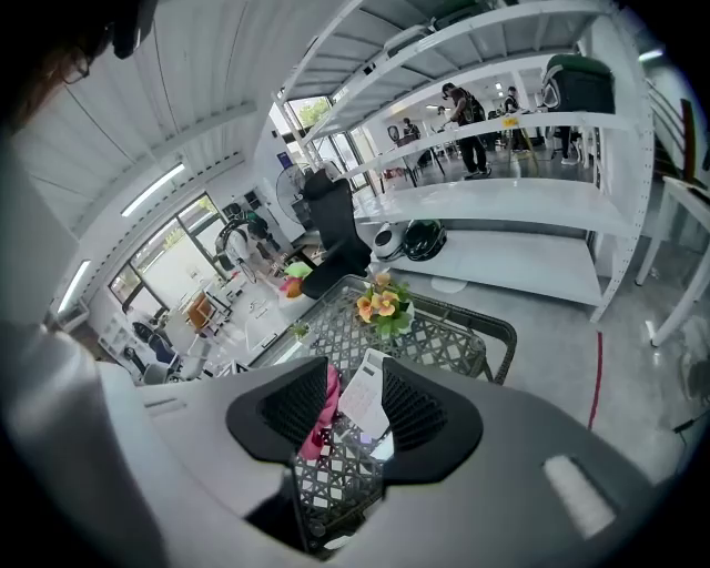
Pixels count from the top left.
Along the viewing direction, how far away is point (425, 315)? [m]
0.4 m
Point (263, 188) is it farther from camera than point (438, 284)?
yes
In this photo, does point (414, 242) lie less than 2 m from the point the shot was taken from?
yes
